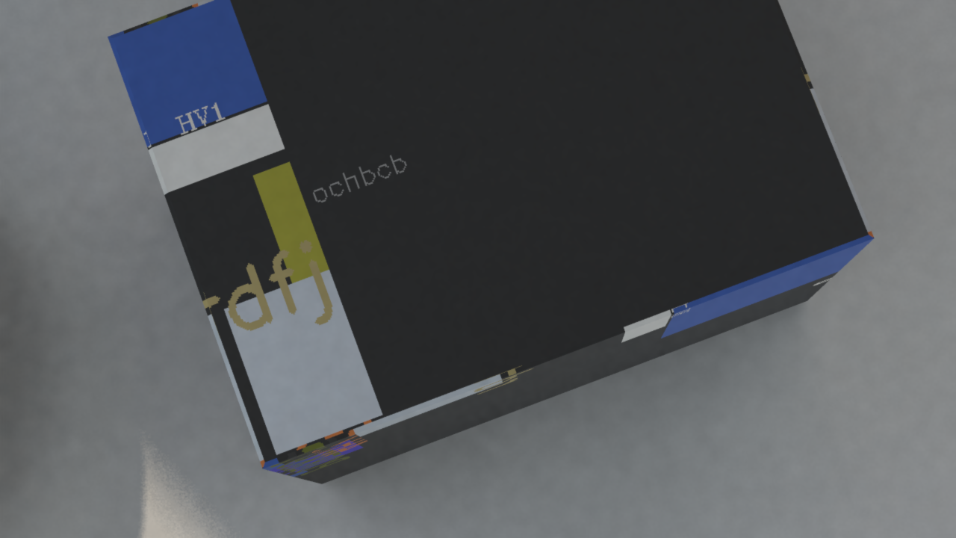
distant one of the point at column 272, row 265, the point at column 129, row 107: the point at column 129, row 107
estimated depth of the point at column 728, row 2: 35 centimeters
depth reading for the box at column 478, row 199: 35 centimeters
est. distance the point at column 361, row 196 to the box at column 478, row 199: 2 centimeters
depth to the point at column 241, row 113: 35 centimeters
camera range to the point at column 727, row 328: 43 centimeters
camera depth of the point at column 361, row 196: 35 centimeters
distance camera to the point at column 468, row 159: 35 centimeters
